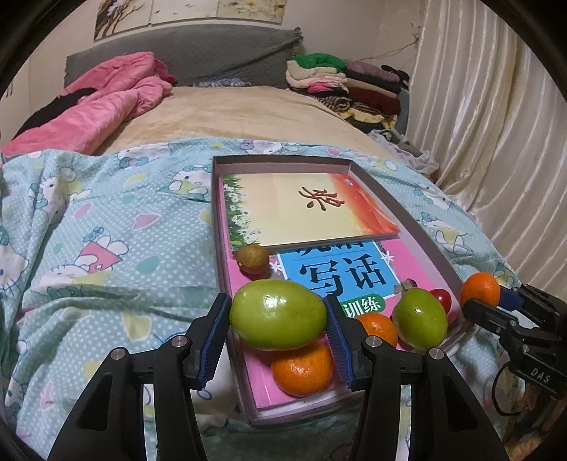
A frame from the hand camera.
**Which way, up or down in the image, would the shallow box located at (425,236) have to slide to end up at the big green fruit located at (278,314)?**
Down.

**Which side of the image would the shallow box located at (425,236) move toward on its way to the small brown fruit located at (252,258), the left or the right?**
Left.

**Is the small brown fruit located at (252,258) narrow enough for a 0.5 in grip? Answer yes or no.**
No.

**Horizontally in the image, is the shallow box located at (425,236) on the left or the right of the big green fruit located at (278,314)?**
Right.

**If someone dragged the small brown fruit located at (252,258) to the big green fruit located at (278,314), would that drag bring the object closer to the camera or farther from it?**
Closer.

